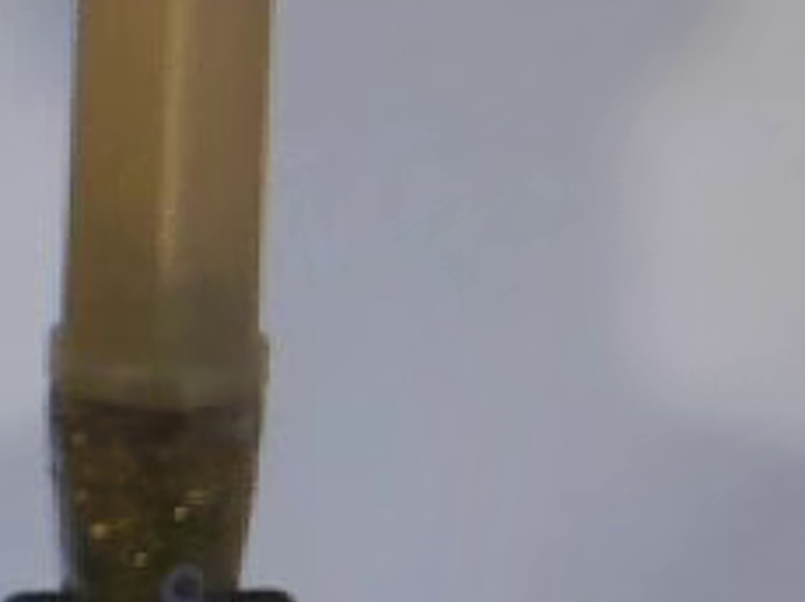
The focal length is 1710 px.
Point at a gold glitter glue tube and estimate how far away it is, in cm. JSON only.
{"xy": [159, 348], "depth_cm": 10.0}
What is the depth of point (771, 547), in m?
0.236
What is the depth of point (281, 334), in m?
0.240
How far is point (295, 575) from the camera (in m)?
0.233
